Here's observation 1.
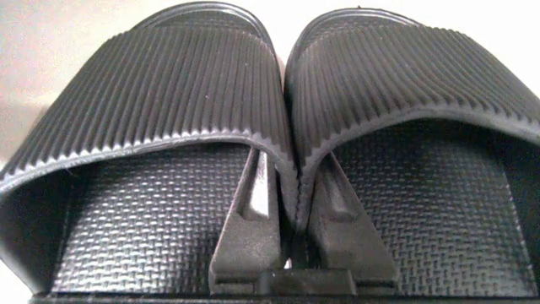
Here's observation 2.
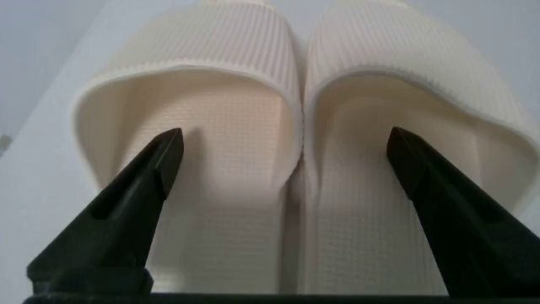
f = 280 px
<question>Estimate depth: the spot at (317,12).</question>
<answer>about 18.6 cm</answer>
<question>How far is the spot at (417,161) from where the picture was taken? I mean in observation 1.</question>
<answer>about 14.5 cm</answer>
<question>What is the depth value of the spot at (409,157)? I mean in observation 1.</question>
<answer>about 14.5 cm</answer>
